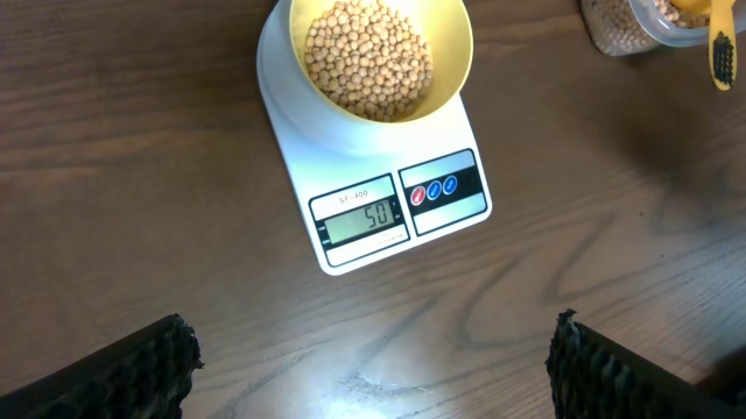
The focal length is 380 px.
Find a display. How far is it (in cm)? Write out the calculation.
Pixel: (371, 217)
Edges: (329, 232), (391, 210)
Apparent span = sqrt((391 - 329)^2 + (232 - 210)^2) = 66 px
Actual span ≈ 5.0 cm
Distance = focal length * actual span / apparent span = 380 * 5.0 / 66 = 28.8 cm
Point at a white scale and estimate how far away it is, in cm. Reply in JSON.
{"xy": [389, 182], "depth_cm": 29.4}
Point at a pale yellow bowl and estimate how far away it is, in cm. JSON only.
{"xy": [441, 36], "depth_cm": 27.2}
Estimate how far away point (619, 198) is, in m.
0.37
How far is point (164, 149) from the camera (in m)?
0.28
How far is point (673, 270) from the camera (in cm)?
37.6
